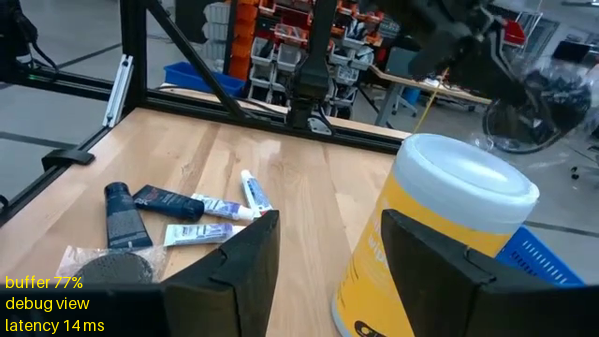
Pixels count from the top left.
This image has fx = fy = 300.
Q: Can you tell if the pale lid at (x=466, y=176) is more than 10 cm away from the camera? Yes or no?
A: Yes
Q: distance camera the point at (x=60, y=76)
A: 64.6 cm
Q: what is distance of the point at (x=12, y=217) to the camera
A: 34.8 cm
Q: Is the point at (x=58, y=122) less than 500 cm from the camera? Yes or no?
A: Yes
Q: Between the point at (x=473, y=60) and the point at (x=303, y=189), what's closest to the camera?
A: The point at (x=473, y=60)
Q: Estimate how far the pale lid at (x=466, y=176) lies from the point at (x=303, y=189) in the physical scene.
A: 34.6 cm
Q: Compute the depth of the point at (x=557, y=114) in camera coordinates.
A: 30.6 cm
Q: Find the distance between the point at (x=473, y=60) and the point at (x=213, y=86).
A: 50.2 cm
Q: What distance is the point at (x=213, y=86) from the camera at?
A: 65.0 cm
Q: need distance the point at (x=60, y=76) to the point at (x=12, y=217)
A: 43.4 cm
